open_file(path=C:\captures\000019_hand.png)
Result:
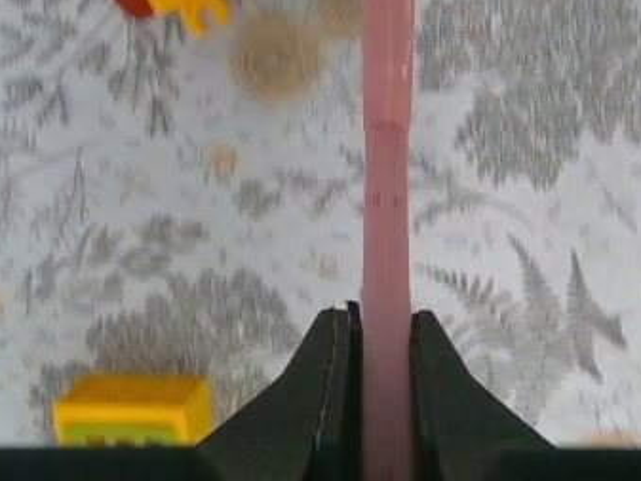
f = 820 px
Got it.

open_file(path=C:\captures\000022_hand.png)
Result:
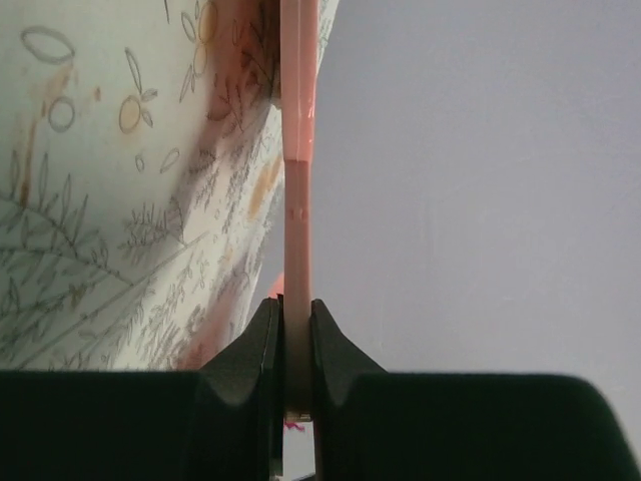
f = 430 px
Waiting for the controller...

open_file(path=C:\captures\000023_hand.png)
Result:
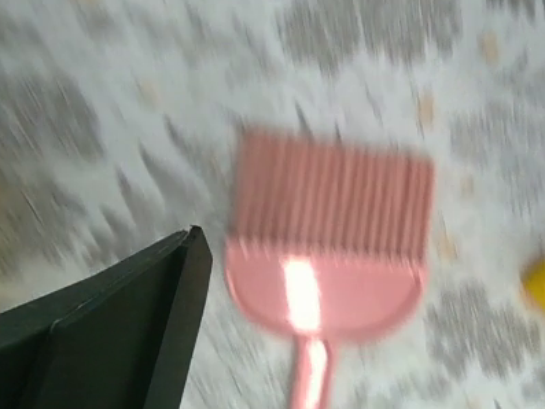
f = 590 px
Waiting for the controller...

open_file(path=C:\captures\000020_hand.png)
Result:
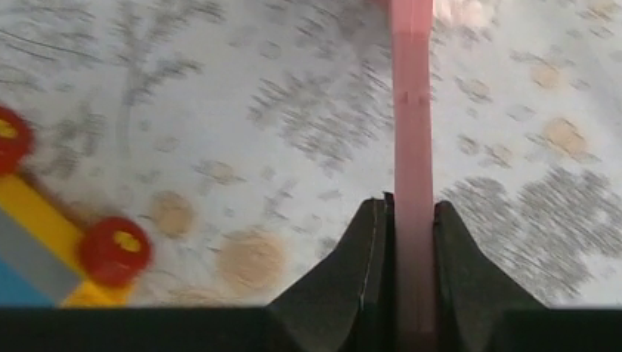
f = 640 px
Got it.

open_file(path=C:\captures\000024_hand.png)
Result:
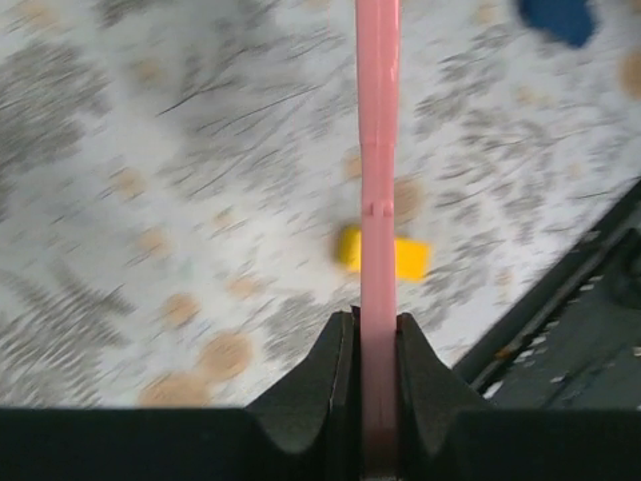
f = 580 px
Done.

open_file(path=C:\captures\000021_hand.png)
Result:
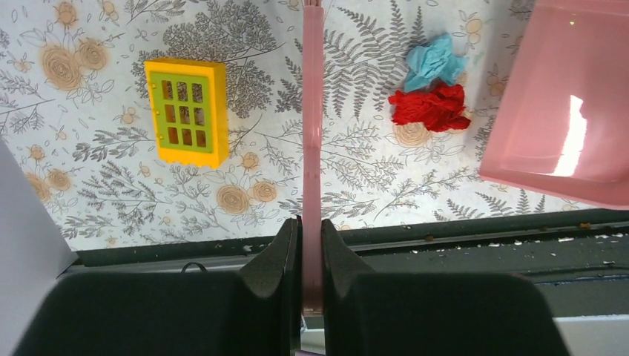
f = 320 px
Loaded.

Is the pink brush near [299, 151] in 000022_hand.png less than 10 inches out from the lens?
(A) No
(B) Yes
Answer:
(B) Yes
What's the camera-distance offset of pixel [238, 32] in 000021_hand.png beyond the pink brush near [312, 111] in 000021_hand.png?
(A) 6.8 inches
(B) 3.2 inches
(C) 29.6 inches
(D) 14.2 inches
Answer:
(A) 6.8 inches
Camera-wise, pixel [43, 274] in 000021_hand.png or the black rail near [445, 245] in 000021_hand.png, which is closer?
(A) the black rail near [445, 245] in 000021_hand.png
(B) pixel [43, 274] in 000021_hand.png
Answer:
(A) the black rail near [445, 245] in 000021_hand.png
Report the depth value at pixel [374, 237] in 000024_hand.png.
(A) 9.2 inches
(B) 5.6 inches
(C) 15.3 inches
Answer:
(B) 5.6 inches
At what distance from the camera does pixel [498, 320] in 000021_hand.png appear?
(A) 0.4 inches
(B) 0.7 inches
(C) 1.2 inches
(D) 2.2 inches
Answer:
(C) 1.2 inches
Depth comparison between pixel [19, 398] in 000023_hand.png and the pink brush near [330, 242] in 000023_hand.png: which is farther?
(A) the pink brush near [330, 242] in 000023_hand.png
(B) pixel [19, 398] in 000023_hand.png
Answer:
(A) the pink brush near [330, 242] in 000023_hand.png
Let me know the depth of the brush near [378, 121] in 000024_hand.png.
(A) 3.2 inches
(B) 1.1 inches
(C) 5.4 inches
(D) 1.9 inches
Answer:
(C) 5.4 inches
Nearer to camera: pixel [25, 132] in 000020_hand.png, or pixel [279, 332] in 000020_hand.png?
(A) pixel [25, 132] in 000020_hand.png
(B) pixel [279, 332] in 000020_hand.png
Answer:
(B) pixel [279, 332] in 000020_hand.png
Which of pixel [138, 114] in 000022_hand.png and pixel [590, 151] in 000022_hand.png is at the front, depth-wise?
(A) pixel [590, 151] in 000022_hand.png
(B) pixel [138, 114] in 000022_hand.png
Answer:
(B) pixel [138, 114] in 000022_hand.png
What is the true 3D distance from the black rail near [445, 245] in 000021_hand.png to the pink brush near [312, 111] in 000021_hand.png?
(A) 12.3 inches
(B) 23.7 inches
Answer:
(A) 12.3 inches
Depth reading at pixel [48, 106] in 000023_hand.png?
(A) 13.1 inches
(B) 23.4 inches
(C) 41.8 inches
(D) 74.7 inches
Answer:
(A) 13.1 inches
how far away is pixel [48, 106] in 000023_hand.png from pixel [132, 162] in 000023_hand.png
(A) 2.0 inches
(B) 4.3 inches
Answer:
(A) 2.0 inches
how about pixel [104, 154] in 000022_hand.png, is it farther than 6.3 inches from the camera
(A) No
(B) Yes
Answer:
(A) No
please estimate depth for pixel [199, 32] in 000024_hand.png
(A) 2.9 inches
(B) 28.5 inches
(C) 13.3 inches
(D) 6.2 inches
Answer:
(C) 13.3 inches
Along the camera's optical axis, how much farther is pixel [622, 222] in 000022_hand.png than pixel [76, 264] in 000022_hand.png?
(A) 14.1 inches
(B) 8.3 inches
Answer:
(A) 14.1 inches
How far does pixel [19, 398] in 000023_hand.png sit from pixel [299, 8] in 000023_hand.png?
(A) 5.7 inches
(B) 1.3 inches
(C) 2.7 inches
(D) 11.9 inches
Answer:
(D) 11.9 inches
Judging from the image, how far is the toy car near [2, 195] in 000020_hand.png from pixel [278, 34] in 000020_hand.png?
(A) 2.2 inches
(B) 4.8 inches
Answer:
(B) 4.8 inches
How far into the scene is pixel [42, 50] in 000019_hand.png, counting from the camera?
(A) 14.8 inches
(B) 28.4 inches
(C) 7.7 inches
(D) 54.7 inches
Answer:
(A) 14.8 inches
